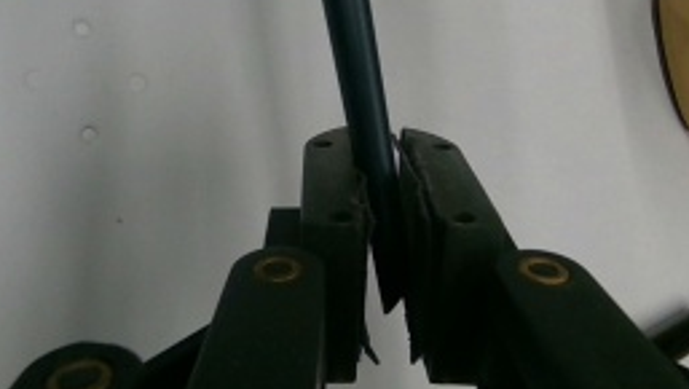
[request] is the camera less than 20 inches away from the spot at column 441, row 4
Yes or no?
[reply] Yes.
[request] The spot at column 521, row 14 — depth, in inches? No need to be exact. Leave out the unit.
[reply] 8
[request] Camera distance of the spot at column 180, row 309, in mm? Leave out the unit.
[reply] 117
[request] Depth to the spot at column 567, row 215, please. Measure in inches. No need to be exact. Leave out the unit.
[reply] 7
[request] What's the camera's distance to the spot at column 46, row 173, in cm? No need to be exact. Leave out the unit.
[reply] 11
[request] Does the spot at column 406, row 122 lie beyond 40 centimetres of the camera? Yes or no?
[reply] No.
